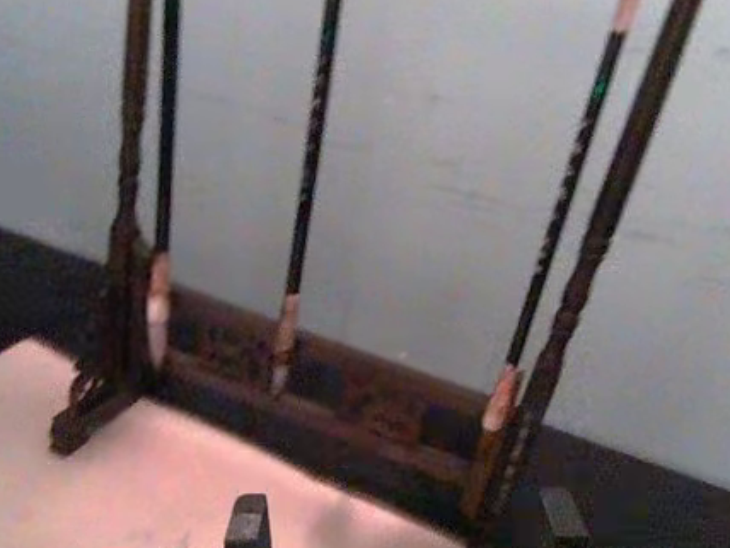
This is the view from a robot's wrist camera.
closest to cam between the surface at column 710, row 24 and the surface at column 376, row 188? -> surface at column 710, row 24
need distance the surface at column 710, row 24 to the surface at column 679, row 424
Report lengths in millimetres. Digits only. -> 278
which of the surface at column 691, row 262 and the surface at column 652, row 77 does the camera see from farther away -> surface at column 691, row 262
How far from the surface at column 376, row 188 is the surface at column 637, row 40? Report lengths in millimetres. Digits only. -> 206
